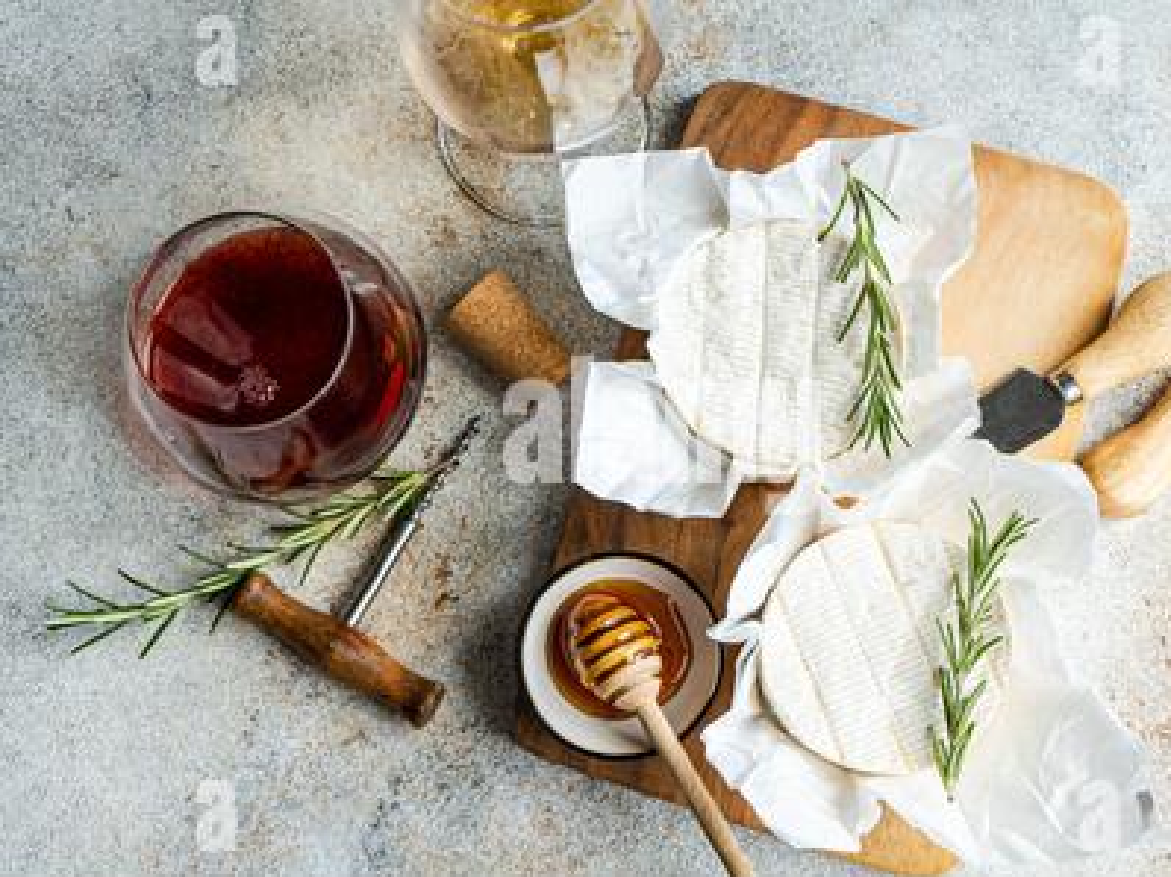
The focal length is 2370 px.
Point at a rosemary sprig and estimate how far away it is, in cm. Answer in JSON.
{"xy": [254, 560], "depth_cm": 91.1}
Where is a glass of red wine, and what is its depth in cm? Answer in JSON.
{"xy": [275, 354], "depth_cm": 85.2}
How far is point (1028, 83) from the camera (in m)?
0.975
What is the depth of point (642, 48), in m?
0.865
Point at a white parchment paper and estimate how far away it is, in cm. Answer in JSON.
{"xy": [1022, 743], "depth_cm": 89.9}
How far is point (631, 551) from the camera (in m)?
0.917
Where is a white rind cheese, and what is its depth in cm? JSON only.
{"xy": [863, 645], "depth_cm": 90.2}
